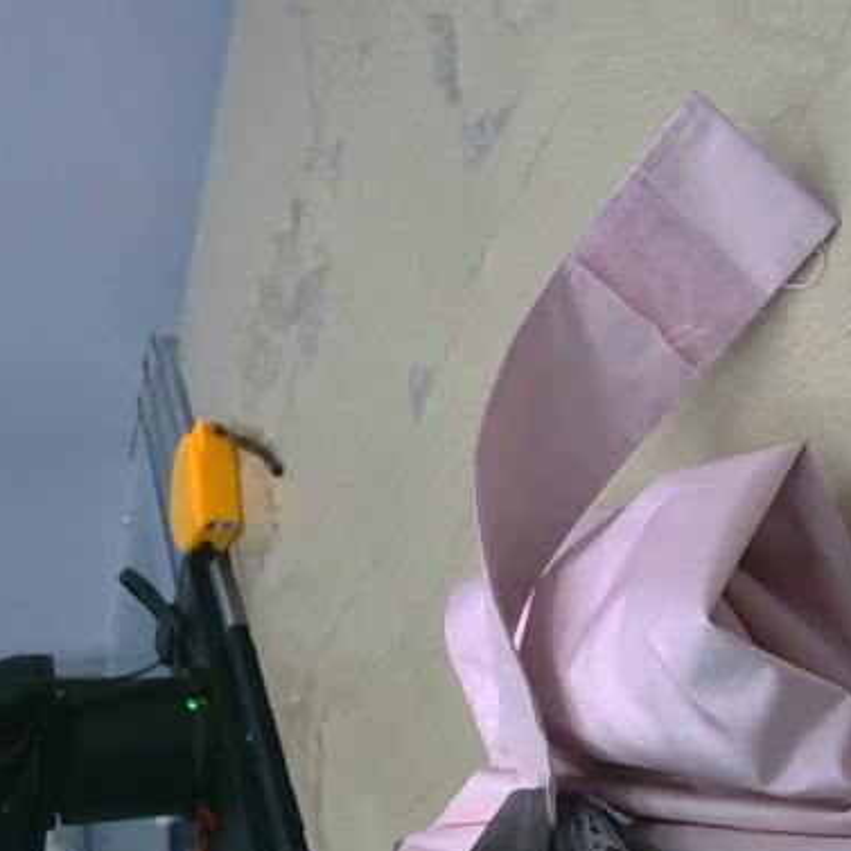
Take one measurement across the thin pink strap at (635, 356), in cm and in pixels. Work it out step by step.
True span ≈ 8.8 cm
Endpoints: (492, 636), (747, 140)
Apparent span = √((747 − 492)² + (636 − 140)²) = 558 px
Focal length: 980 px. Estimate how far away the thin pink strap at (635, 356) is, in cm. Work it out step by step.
Depth = focal length × true span / apparent span = 980 × 8.8 / 558 = 15.5 cm
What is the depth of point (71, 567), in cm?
71.0
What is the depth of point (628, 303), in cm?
16.6
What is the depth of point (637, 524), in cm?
13.8
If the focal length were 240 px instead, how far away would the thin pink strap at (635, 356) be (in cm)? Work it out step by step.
Depth = focal length × true span / apparent span = 240 × 8.8 / 558 = 3.8 cm
